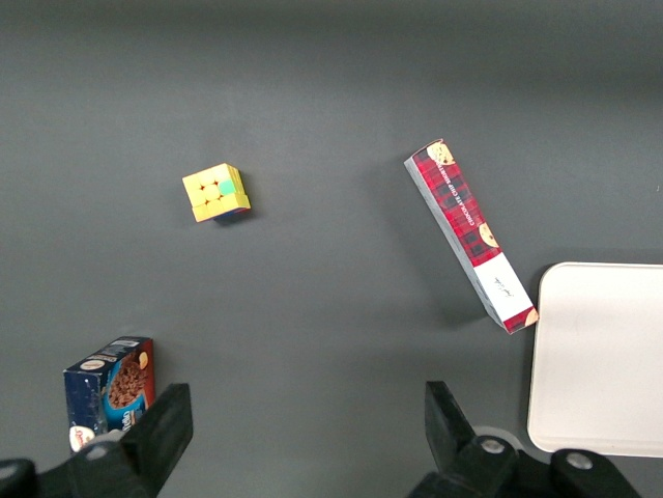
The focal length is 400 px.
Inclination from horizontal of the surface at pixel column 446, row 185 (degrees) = 0°
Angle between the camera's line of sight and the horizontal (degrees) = 84°
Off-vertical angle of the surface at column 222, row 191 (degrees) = 82°
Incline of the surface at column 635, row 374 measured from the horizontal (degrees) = 0°
